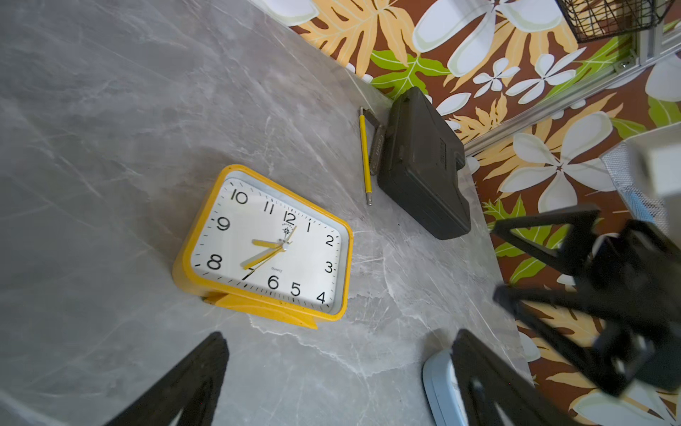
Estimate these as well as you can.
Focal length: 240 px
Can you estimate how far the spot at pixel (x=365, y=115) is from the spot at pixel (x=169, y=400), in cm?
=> 43.1 centimetres.
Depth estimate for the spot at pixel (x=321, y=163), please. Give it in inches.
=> 12.9 inches.
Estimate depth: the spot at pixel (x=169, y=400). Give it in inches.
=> 2.5 inches.
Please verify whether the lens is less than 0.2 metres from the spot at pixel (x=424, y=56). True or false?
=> False.
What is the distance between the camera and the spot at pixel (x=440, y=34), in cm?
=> 45.1 centimetres.
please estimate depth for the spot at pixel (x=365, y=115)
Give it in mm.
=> 430 millimetres.
